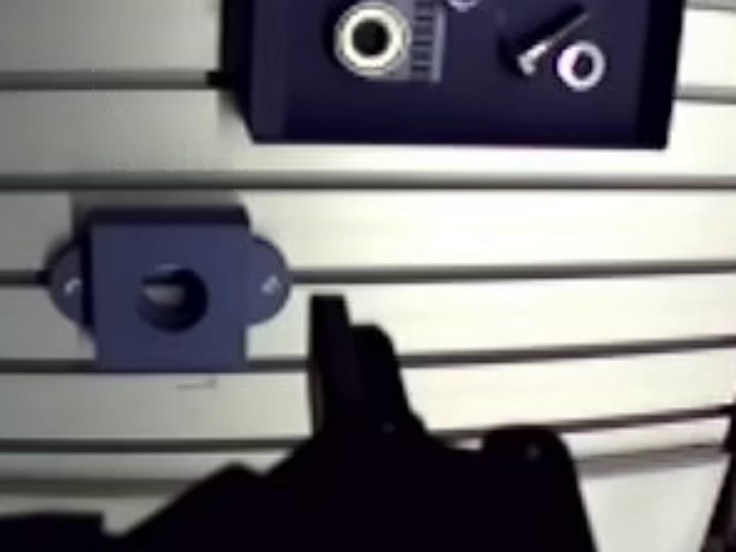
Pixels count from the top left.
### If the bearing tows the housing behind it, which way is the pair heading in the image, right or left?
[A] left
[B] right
B

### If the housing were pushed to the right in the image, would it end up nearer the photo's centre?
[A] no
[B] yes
B

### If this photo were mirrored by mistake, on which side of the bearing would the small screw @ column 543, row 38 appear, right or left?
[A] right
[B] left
B

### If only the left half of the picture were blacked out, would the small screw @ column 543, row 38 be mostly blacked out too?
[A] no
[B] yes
A

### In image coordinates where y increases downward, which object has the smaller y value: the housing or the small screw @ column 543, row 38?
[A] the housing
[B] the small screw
B

